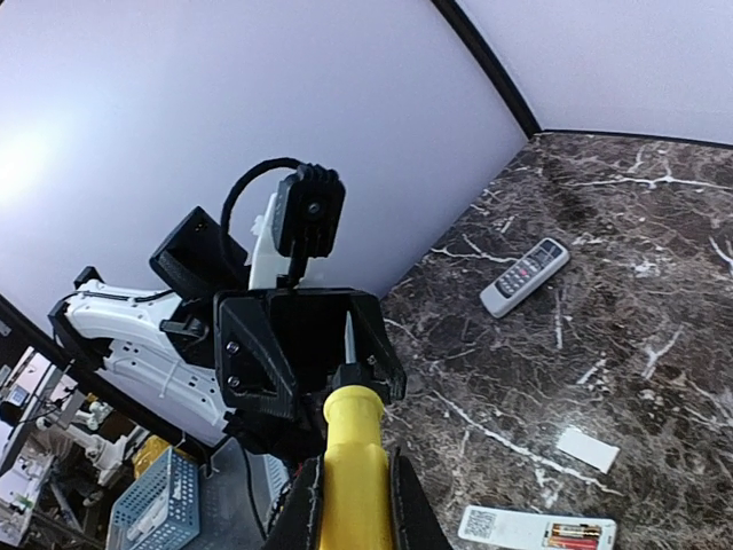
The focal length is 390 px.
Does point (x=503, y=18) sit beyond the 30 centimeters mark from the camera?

yes

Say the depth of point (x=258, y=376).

Looks like 21.6 centimeters.

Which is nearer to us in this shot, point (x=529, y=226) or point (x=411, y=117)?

Point (x=529, y=226) is nearer the lens.

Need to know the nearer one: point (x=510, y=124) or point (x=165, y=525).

Closer: point (x=165, y=525)

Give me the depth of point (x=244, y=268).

Around 30.2 centimeters.

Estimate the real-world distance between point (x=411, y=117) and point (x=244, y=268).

approx 53.2 centimeters

